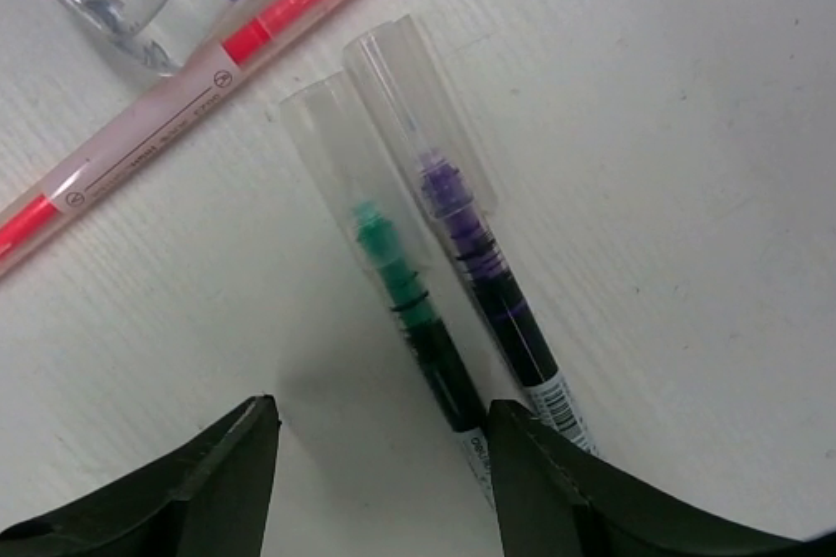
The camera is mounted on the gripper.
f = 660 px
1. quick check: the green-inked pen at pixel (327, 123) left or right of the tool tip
Left.
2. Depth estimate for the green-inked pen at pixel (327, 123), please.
137 mm.
